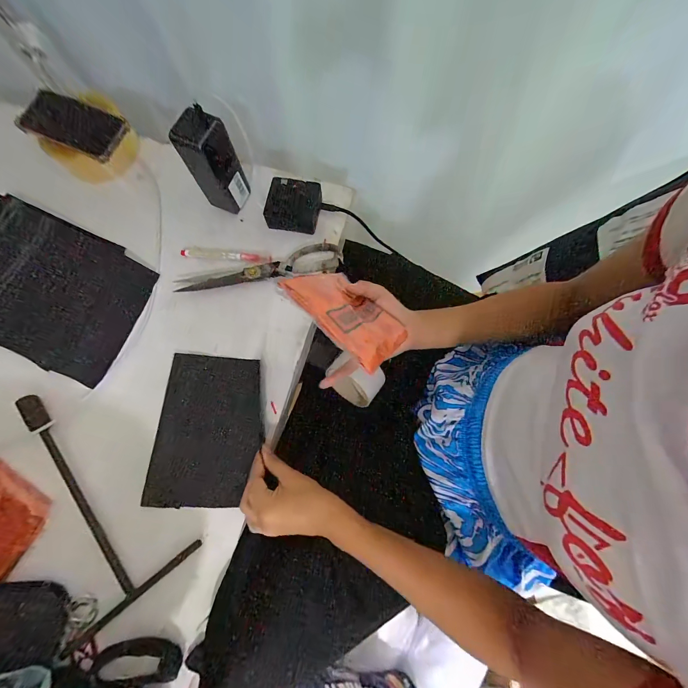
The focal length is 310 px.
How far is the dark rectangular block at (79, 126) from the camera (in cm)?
47.1
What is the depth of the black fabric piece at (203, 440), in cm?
41.4
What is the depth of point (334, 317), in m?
0.32
